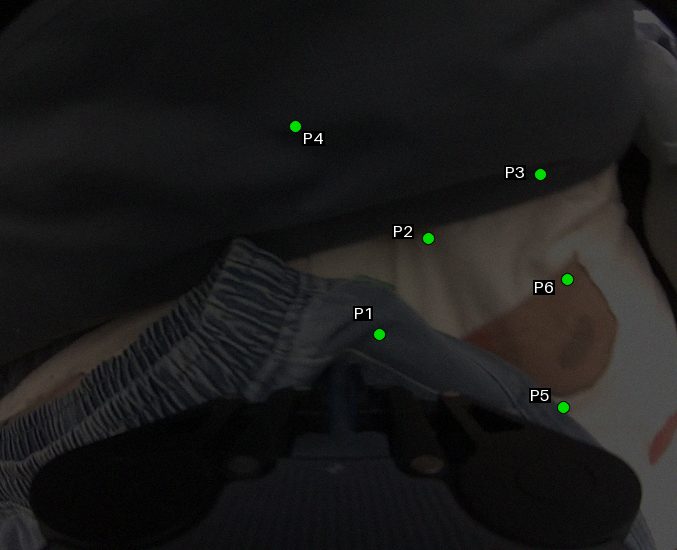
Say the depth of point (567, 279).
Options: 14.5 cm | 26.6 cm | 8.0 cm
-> 14.5 cm
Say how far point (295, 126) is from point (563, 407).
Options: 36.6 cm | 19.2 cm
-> 19.2 cm
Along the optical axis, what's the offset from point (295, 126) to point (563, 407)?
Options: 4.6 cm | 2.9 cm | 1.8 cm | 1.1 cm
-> 4.6 cm
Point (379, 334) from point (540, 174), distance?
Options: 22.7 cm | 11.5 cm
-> 11.5 cm
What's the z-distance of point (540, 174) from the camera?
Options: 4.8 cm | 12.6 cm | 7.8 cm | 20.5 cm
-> 12.6 cm
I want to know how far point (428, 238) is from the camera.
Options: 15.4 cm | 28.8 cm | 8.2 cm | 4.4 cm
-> 15.4 cm
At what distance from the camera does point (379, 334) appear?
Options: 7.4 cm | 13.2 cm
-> 13.2 cm
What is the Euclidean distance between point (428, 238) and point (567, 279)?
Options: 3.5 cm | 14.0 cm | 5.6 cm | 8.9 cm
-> 8.9 cm
